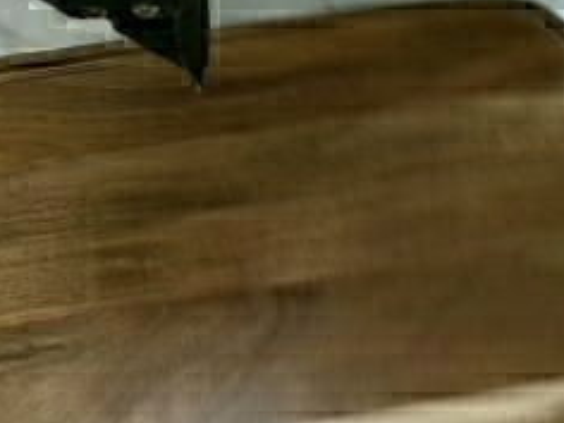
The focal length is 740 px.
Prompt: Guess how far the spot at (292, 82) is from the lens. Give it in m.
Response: 0.429

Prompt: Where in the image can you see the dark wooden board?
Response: (297, 285)

